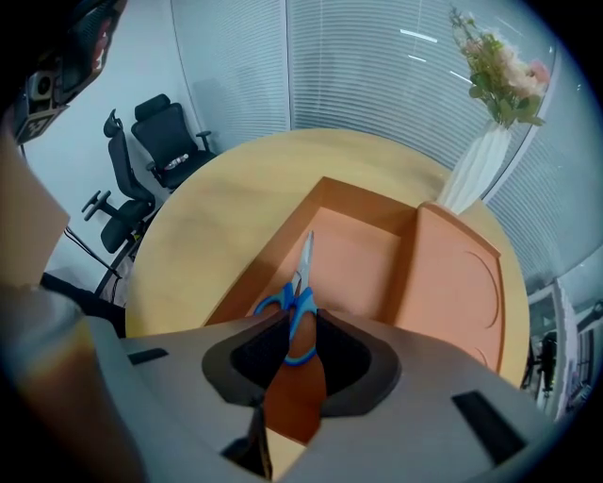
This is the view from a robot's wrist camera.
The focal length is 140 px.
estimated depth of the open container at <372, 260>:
6.5 inches
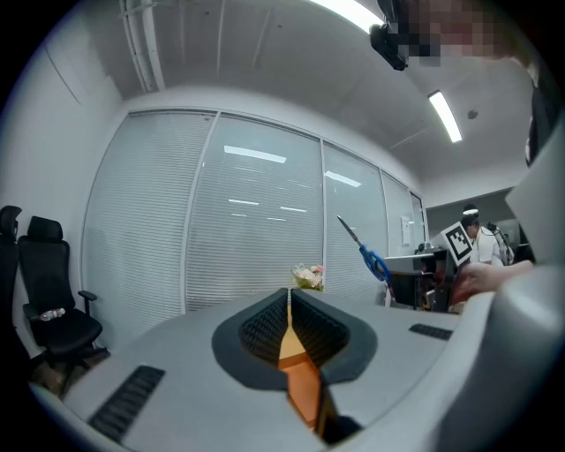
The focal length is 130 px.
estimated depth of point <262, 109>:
44.9 inches
